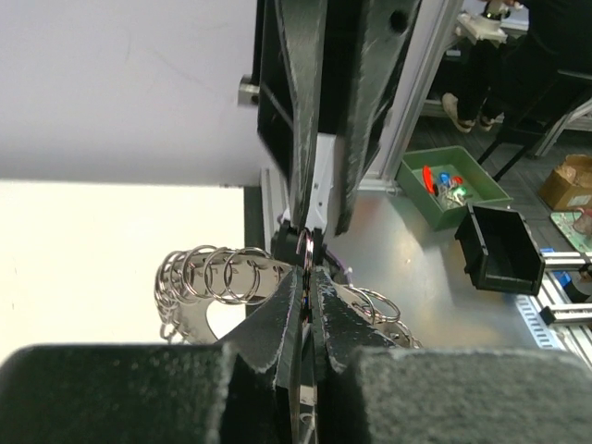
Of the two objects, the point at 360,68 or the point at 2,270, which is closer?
the point at 360,68

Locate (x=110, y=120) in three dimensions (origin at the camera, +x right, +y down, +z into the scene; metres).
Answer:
(-0.352, -0.193, 0.778)

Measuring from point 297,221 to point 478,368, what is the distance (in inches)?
4.78

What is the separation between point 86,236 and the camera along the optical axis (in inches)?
27.93

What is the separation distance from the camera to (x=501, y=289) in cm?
71.5

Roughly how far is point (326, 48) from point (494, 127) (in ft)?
8.790

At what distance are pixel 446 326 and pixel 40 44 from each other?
0.824 metres

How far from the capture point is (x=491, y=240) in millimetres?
820

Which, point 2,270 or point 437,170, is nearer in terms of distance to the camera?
point 2,270

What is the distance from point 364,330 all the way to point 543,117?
2.035 m

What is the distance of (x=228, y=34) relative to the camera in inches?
27.05

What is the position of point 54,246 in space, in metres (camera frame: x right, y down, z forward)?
(-0.405, 0.041, 0.687)

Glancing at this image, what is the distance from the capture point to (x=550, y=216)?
232.7cm

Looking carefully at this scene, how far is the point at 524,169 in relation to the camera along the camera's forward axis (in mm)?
2642

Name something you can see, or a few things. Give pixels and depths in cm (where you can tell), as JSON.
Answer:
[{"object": "green bin", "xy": [449, 190], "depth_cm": 91.9}, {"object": "black box", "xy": [495, 245]}]

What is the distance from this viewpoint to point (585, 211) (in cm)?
228.5

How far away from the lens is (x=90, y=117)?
0.771m

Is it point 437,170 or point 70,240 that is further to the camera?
point 437,170
